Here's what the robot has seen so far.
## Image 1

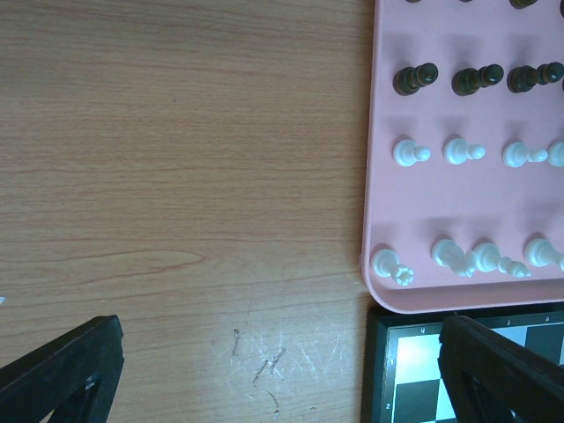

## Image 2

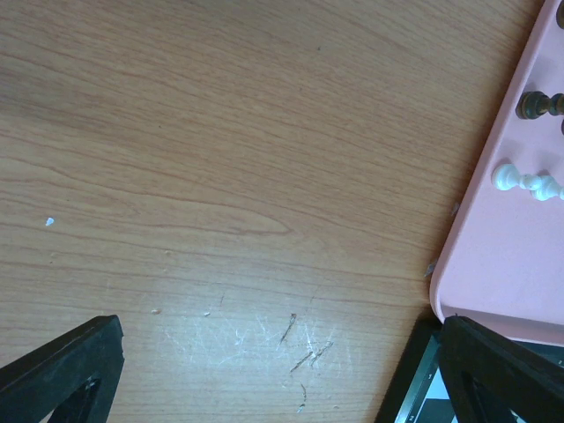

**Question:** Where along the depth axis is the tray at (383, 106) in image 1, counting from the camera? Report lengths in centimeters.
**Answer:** Around 20.2 cm

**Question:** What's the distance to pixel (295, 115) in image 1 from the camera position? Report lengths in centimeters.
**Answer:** Around 19.6 cm

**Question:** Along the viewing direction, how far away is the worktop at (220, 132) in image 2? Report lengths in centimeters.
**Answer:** Around 15.6 cm

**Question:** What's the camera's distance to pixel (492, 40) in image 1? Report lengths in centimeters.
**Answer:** Around 20.7 cm

